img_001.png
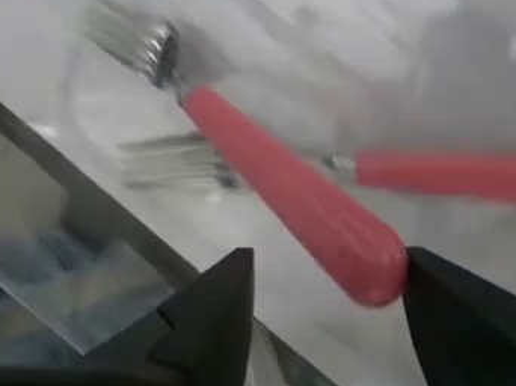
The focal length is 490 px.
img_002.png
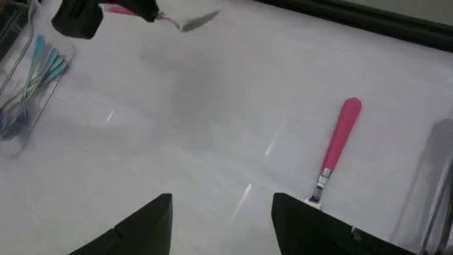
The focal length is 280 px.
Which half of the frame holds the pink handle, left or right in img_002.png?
Right
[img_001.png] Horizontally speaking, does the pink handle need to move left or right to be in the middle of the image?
Left
